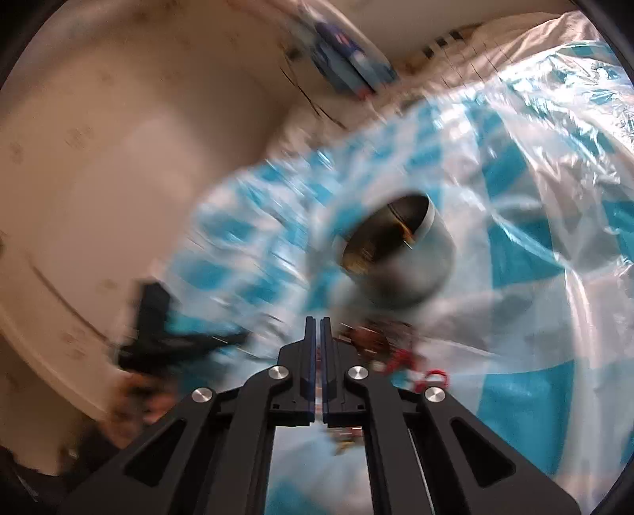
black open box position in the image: no black open box in this image
farther target (point (x=399, y=275), point (x=117, y=203)): point (x=117, y=203)
tin position in the image: (x=400, y=262)
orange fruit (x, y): can't see any orange fruit
